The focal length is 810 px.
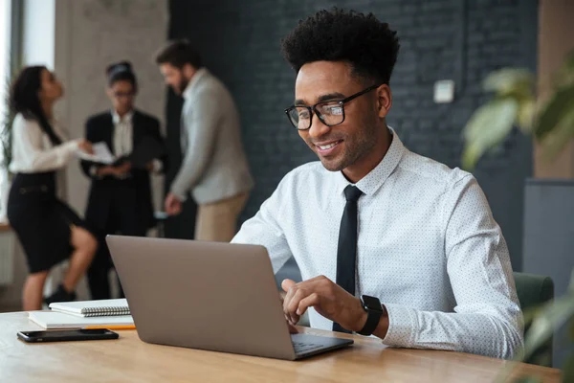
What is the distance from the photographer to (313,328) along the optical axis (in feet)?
5.51

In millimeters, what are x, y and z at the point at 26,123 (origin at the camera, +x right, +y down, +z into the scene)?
(-1497, -393, 4637)

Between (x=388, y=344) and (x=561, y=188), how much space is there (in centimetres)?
258

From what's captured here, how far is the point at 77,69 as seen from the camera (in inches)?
247

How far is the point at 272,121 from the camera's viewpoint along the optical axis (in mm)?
6441

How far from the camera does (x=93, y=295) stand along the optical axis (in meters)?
5.17

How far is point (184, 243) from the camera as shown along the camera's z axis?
1.33m

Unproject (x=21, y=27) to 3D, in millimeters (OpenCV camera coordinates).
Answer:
(-2065, -1276, 6281)

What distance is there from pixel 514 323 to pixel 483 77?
393cm

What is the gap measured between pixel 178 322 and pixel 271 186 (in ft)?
16.5

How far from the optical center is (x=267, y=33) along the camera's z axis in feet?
21.2

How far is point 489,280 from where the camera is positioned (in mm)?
1562

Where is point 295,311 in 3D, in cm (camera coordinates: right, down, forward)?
(1, 21, 141)

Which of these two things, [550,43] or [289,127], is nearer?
[550,43]

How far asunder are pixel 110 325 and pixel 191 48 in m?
3.62

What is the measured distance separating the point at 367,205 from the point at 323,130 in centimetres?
20

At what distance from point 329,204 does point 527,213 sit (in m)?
2.26

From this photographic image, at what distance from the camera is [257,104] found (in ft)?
21.4

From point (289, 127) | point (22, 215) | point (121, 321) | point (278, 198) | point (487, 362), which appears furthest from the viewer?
point (289, 127)

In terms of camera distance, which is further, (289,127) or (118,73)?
(289,127)

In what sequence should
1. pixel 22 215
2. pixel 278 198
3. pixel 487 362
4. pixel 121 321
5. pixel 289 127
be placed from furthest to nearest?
pixel 289 127 > pixel 22 215 > pixel 278 198 > pixel 121 321 > pixel 487 362

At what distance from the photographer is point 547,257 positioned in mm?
3773

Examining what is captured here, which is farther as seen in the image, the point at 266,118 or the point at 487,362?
the point at 266,118
